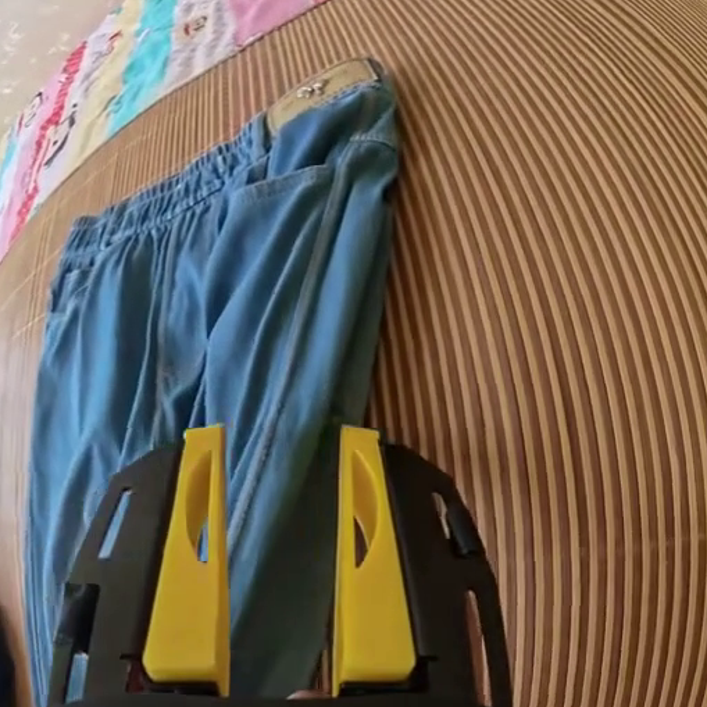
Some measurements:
- Could you tell me how far apart the surface at (564, 525) and the surface at (56, 485) really are? No need to be exact. Tell me briefly.
- Around 0.44 m, point to point.
- Any idea how far the surface at (57, 220) is from the surface at (581, 288)? No need to be exact. Tell me briefly.
- approx 0.67 m
- What's the z-distance of the surface at (81, 268) from the camera? No need to be exact. Tell me briefly.
- Estimated at 0.37 m.
- How far away from the viewer does the surface at (521, 225) sit? No need to be exact. Tell me briefly.
- About 0.21 m.
- Give the 3D distance separating the surface at (81, 268) and the surface at (520, 134). No need to be exact. Answer in a sentence.
- It comes to 0.44 m.
- Of the surface at (564, 525) and the surface at (56, 485), which has the smaller depth? Answer in a sentence.
- That's the surface at (564, 525).
- I wonder if the surface at (581, 288) is further away from the camera than the surface at (57, 220). (Y/N)
- N
- How far from the camera would you say the surface at (520, 134) is? No need to be exact. Answer in a sentence.
- It's 0.23 m away.
